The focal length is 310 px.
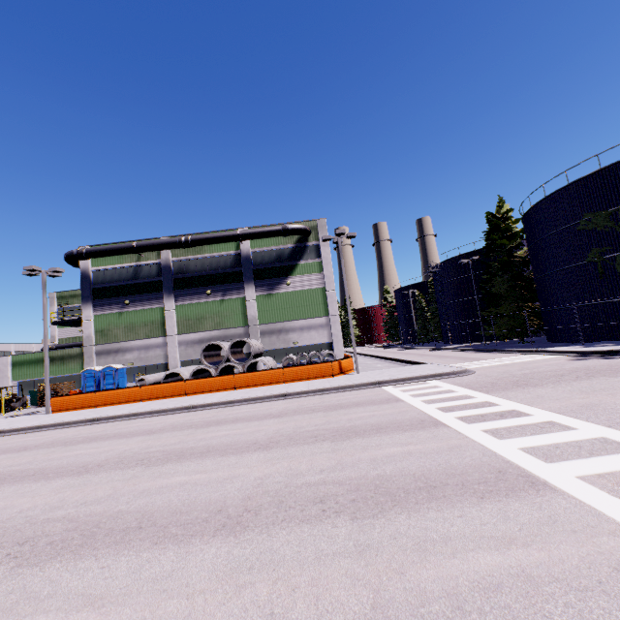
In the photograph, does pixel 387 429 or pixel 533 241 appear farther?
pixel 533 241

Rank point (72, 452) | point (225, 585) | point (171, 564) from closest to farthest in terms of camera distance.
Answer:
point (225, 585)
point (171, 564)
point (72, 452)

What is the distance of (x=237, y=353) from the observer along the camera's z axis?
2681 cm

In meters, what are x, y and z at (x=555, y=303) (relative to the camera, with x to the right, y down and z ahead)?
(20.88, -0.54, 26.36)

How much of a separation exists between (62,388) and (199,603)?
3505cm

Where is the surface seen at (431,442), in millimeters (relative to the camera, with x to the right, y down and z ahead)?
(2915, 3171, 7434)

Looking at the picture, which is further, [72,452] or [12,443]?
[12,443]

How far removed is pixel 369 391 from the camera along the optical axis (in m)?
15.3

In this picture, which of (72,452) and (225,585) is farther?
(72,452)

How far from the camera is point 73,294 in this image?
4681 cm

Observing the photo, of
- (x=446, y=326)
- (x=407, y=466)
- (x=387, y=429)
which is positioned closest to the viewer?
(x=407, y=466)

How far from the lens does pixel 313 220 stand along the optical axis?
104 ft

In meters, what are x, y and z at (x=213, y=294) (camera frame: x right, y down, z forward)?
(-9.61, -1.50, 30.91)

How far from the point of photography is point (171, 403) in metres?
18.2

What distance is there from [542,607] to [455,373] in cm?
1512

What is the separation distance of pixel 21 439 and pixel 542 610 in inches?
772

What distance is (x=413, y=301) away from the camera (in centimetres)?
6384

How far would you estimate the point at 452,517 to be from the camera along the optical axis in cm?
439

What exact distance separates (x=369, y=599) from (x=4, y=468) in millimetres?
12462

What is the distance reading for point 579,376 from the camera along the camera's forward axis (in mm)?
12742

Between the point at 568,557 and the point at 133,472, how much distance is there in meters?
8.81

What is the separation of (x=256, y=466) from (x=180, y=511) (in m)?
2.03

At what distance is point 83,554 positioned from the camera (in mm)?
4633
